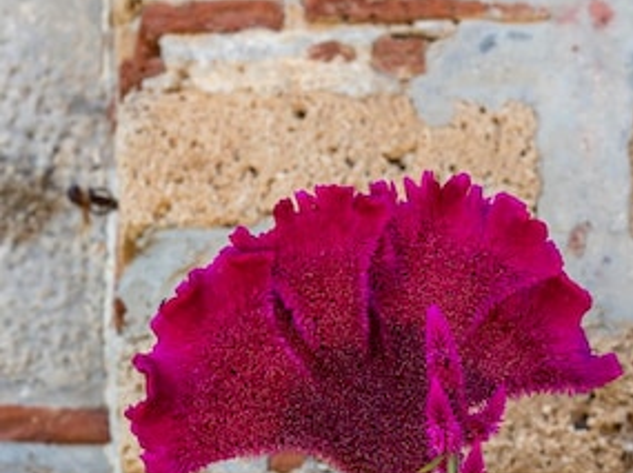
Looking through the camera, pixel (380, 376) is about 1.28 m away.
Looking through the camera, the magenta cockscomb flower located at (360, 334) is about 1.28 m away.
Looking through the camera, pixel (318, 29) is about 1.74 m away.
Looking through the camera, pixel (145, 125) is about 1.73 m away.
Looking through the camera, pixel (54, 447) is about 1.84 m away.
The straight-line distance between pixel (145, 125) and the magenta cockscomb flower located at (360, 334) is 0.50 m.
